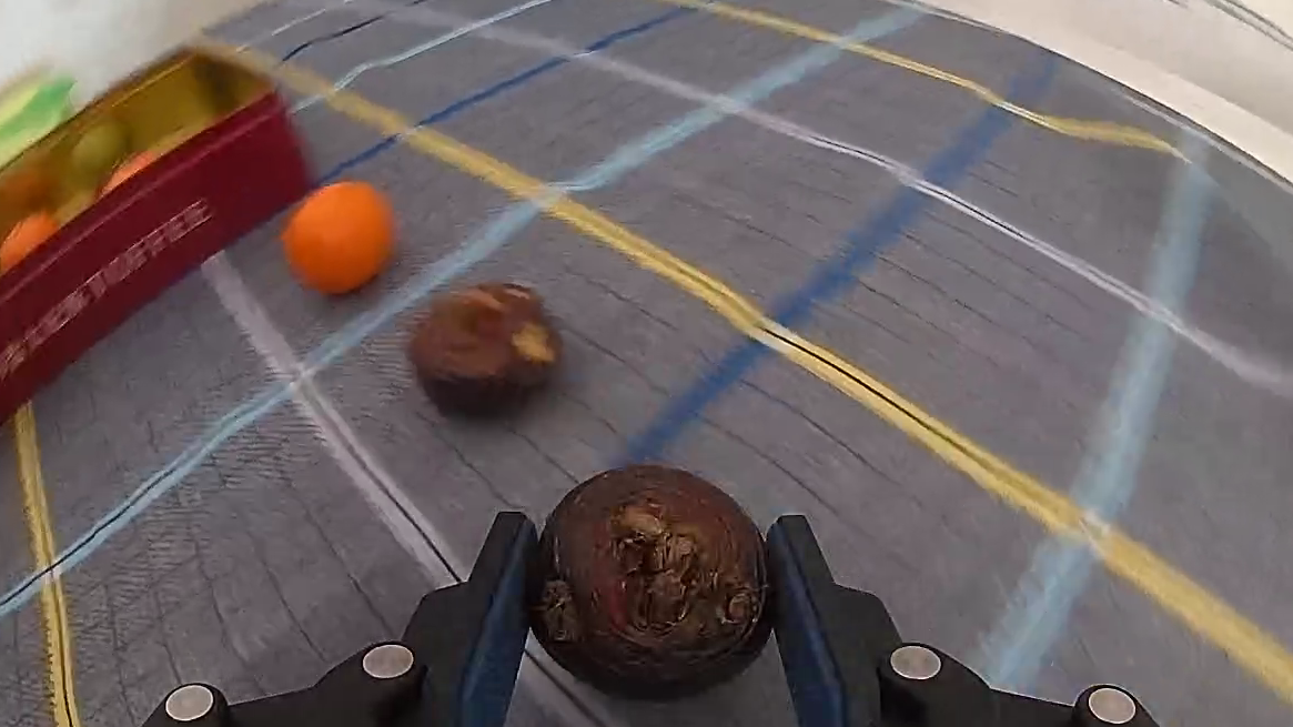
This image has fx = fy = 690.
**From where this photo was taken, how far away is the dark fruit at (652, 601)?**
Its depth is about 10.2 centimeters.

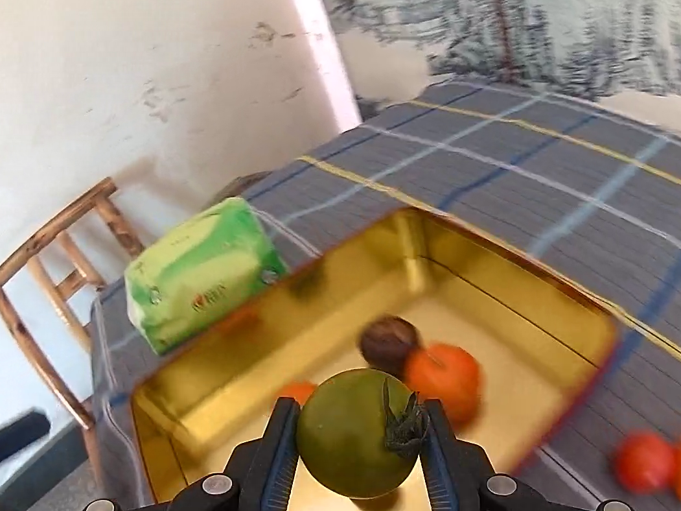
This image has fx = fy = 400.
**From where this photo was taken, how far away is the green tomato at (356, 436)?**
Its depth is about 9.9 centimeters.

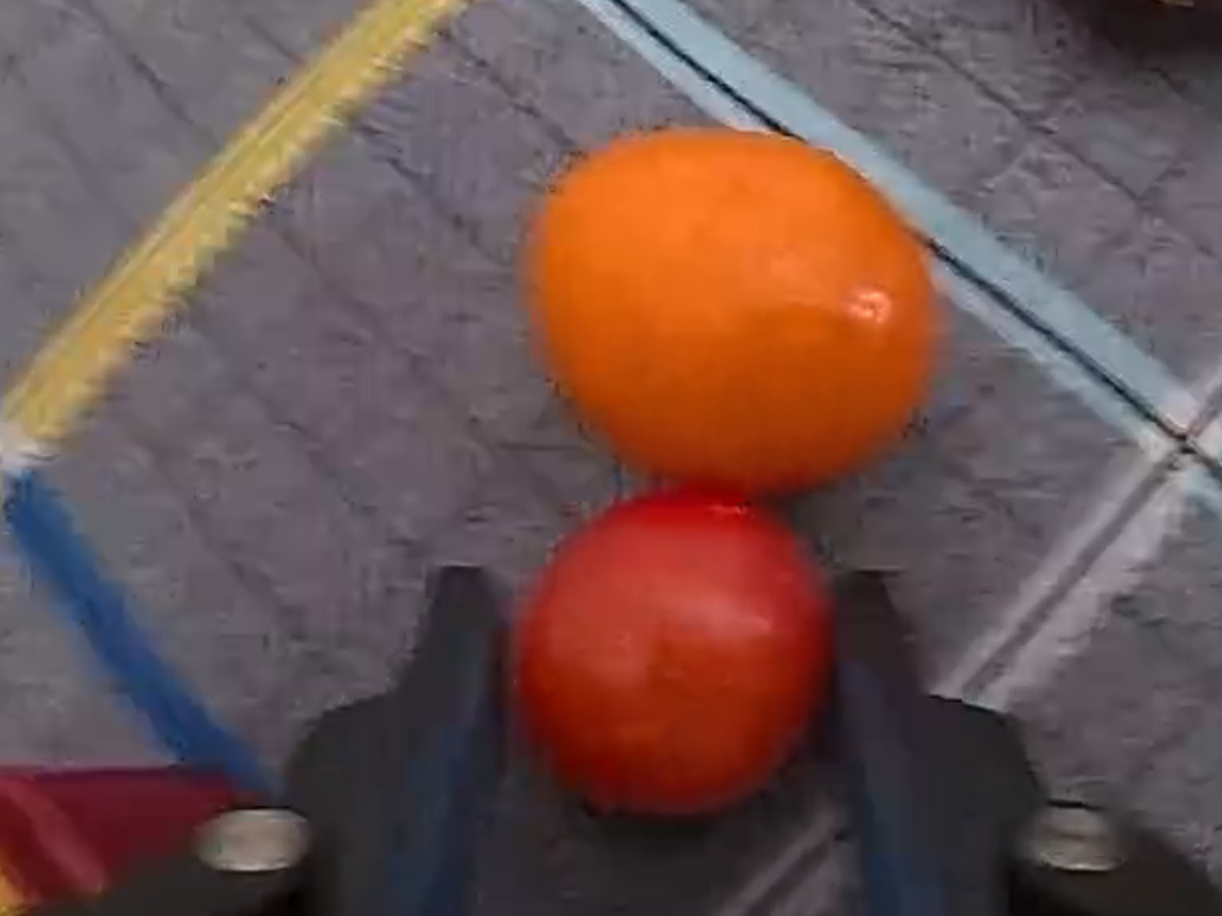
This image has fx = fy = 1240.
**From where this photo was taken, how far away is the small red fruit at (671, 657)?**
Its depth is about 10.3 centimeters.

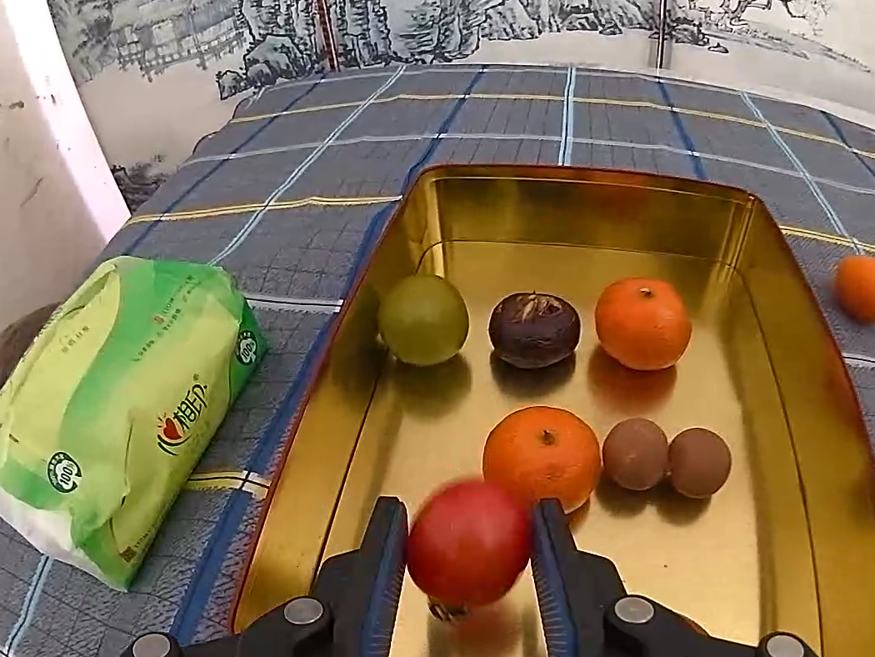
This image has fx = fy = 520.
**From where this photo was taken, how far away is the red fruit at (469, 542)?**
Its depth is about 9.9 centimeters.

